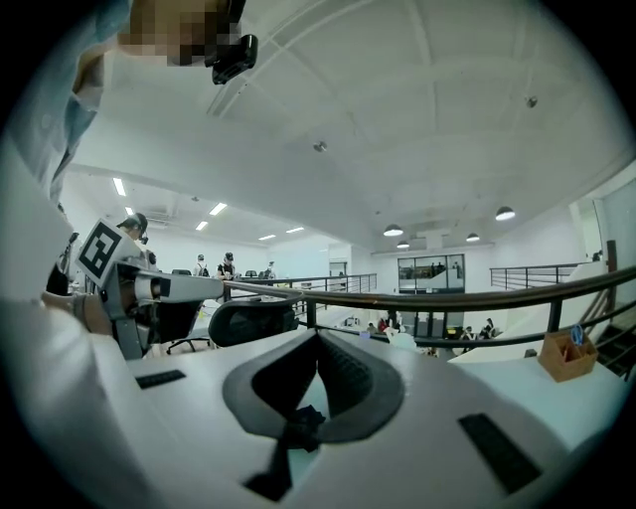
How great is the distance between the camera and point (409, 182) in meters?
3.591

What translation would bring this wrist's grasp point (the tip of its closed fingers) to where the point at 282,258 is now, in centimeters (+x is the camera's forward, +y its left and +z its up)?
(601.4, 157.3, -10.9)

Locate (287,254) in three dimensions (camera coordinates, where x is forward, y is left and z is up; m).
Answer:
(6.157, 1.376, 0.046)

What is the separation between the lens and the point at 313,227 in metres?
3.535

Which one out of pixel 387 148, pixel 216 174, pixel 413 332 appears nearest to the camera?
pixel 216 174

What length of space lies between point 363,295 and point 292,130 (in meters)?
3.056

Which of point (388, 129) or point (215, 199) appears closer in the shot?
point (215, 199)

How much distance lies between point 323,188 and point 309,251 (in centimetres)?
291.3

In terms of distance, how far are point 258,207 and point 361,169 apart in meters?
2.630

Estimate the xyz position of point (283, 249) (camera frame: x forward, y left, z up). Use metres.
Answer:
(6.236, 1.567, 0.258)

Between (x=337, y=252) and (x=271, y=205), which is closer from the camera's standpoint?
(x=271, y=205)

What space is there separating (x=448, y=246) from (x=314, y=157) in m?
6.822

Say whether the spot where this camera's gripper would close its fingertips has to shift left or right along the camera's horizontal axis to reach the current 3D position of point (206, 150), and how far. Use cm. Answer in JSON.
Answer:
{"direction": "left", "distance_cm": 165.7}

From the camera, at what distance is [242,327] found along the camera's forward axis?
368mm

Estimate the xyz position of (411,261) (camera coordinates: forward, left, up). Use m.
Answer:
(6.640, -4.448, -0.334)

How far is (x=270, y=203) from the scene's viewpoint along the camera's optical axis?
2.578 meters

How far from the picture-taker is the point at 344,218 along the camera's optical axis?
462.7 centimetres

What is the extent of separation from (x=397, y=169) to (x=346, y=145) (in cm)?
148.8

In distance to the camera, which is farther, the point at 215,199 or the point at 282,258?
the point at 282,258

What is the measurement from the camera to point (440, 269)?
599.2 cm

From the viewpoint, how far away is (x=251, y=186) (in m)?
2.249

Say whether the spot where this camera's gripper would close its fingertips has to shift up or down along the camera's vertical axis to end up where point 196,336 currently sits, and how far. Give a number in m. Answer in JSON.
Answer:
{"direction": "down", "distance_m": 0.511}

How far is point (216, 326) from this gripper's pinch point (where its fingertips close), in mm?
370

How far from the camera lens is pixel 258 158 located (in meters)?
2.279

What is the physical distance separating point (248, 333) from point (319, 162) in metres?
3.684

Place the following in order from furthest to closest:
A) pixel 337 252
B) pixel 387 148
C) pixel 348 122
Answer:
pixel 337 252 → pixel 387 148 → pixel 348 122

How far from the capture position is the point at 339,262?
6.077 m
